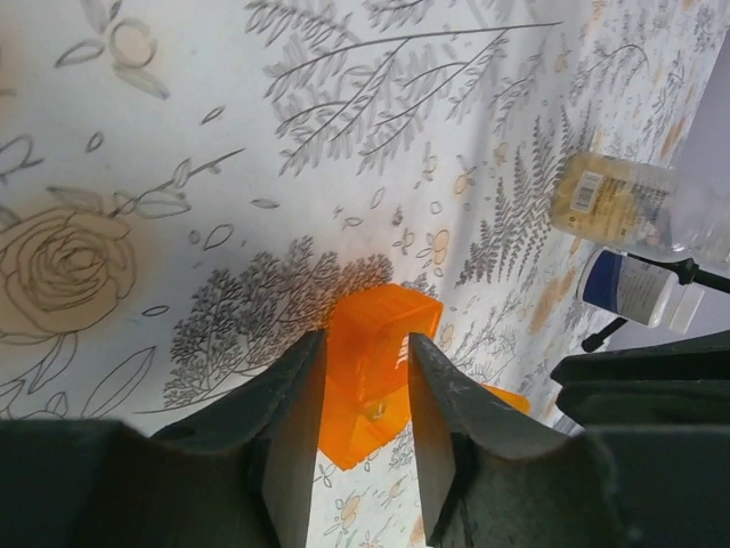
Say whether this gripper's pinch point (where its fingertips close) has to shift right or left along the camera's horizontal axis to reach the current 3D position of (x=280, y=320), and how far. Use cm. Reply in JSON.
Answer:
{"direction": "left", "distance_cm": 2.5}

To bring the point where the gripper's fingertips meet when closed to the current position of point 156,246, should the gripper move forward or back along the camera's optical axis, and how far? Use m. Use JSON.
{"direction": "back", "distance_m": 0.043}

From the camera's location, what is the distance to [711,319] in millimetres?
653

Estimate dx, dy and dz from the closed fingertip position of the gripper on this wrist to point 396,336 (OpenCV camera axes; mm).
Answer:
(10, -1, 5)

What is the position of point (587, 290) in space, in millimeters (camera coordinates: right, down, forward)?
(194, 15, 423)

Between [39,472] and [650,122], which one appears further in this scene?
[650,122]

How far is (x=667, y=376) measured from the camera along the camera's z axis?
0.203 metres

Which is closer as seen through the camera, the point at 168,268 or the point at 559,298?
the point at 168,268

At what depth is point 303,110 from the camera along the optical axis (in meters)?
0.124

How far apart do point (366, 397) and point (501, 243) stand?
13.3cm

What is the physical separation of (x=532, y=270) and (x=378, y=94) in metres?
0.203

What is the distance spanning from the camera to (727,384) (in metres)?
0.175

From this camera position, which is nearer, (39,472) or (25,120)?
(39,472)

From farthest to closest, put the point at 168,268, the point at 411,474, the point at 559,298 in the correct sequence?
the point at 559,298, the point at 411,474, the point at 168,268

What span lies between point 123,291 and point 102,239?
0.51 inches

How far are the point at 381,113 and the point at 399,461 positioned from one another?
0.184 meters

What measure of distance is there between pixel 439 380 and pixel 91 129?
0.081 meters

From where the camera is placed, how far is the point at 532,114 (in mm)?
227

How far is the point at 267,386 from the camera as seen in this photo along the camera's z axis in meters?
0.096

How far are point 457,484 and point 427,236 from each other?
13.8 cm

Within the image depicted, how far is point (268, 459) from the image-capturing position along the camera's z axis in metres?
0.063

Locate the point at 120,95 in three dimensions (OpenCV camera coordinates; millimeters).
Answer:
(-45, -33, 90)

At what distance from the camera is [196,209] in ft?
0.363

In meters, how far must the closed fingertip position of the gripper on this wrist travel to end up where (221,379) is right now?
0.043

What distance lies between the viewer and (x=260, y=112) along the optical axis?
0.114m

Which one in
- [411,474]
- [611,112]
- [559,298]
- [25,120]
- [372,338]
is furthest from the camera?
[559,298]

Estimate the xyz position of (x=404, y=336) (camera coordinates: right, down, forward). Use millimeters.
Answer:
(13, 20, 157)
